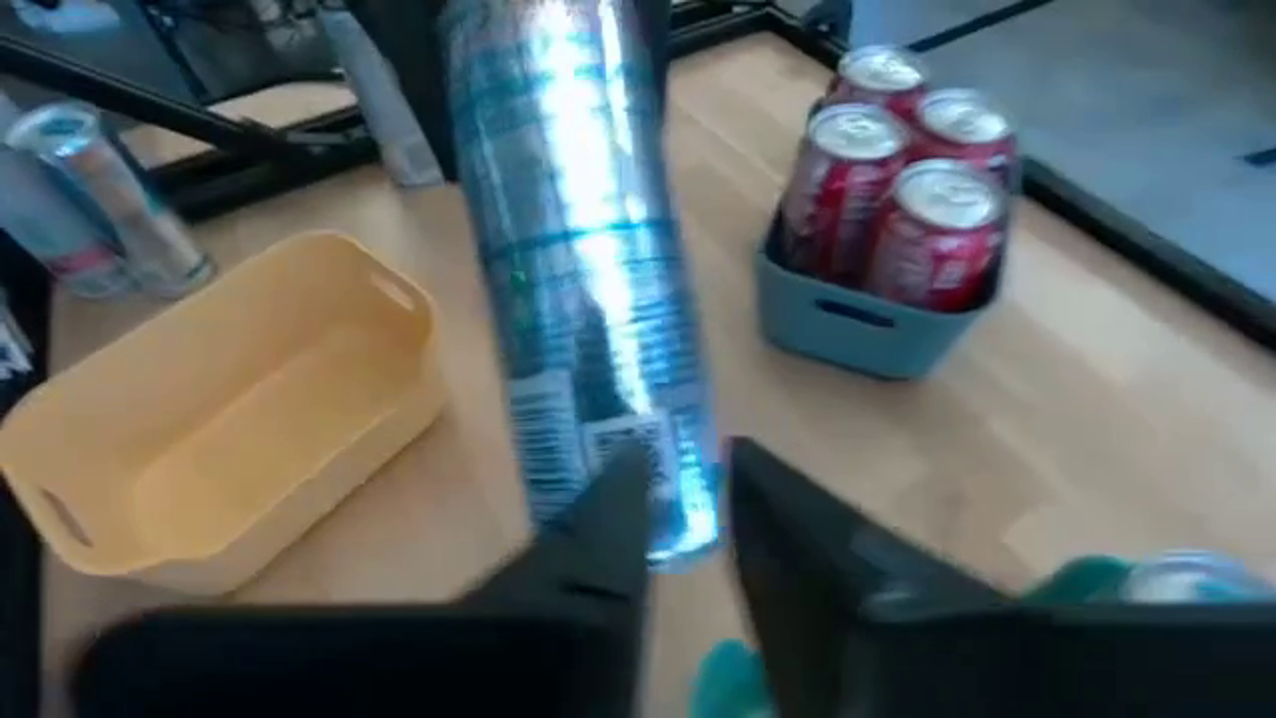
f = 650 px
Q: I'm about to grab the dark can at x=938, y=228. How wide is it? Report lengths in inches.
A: Just about 2.5 inches.
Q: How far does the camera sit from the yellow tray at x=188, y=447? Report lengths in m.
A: Roughly 0.413 meters from the viewpoint.
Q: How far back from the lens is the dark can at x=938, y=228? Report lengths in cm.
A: Estimated at 32.8 centimeters.
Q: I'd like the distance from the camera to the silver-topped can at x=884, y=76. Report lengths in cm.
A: Its depth is about 41.3 centimeters.
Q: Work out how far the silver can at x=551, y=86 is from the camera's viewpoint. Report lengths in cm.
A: Around 14.3 centimeters.
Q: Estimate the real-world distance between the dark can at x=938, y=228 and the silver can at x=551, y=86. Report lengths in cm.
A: Straight line: 25.3 centimeters.
